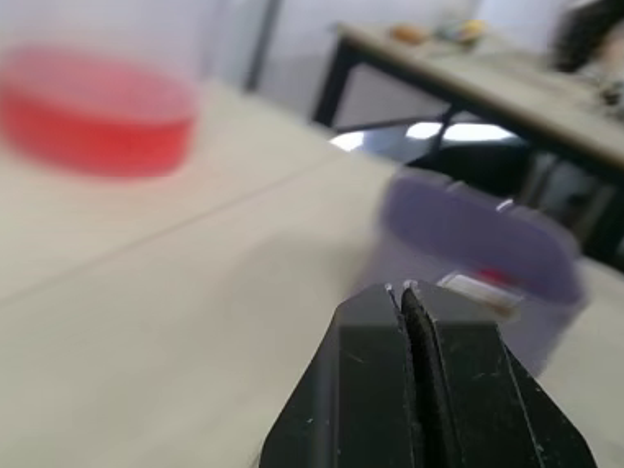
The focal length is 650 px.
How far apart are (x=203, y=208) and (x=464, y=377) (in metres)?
0.460

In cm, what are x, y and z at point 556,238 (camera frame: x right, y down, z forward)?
(18.4, 0.3, 47.8)

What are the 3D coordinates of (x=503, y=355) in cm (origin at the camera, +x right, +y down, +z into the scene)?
(2.1, 1.3, 7.0)

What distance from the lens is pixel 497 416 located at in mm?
62

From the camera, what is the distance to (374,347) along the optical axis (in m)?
0.072

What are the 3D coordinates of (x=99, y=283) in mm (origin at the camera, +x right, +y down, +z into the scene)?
(-126, 30, 387)

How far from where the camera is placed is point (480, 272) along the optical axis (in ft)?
1.668

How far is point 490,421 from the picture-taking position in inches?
2.42

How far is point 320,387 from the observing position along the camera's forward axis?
6.8 centimetres

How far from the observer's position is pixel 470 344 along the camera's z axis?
0.071 meters

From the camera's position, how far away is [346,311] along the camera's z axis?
8.0 centimetres

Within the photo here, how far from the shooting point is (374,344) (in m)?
0.072

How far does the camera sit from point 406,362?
0.230 ft
